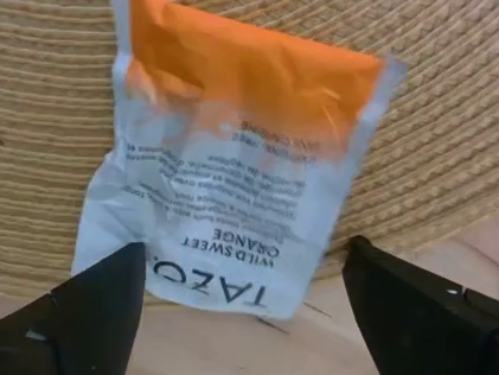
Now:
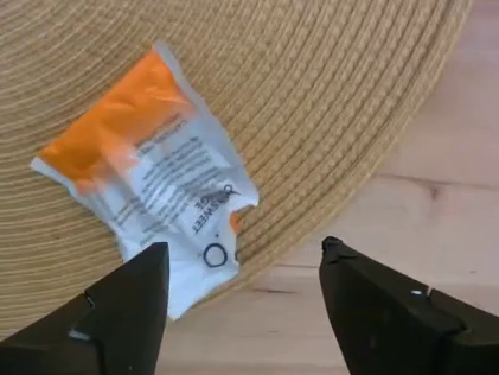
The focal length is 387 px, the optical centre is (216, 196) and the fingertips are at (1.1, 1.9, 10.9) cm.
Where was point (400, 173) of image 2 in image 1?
[481, 249]
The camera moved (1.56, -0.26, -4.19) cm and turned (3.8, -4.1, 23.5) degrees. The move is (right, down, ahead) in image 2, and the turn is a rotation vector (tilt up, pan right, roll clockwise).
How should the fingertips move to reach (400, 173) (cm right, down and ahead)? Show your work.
Match in image 1: (481, 249)
Lens distortion: small
Corrected for the turn = (481, 249) rotated by (-3.8, 4.1, -23.5) degrees = (528, 156)
Disparity in x = 528 - 400 = 128 px
Pixels from centre = 528 - 216 = 312 px
Depth = (focal length * move right - pixels from centre * move ahead) / disparity = (387 * 1.56 - 312 * (-4.19)) / 128 = (603.72 - (-1307.28)) / 128 = 1911 / 128 = 14.9 cm
Right of the camera = (x - centre x) * depth / focal length = (400 - 216) * 14.9 / 387 = 7.1 cm
Down from the camera = (y - centre y) * depth / focal length = (173 - 196) * 14.9 / 387 = -0.9 cm
Offset = (right, down, depth) - fingertips = (7.1, -0.9, 14.9) - (1.1, 1.9, 10.9) = (6.0, -2.8, 4.0) cm
If I closed now, would that point be between the fingertips? no
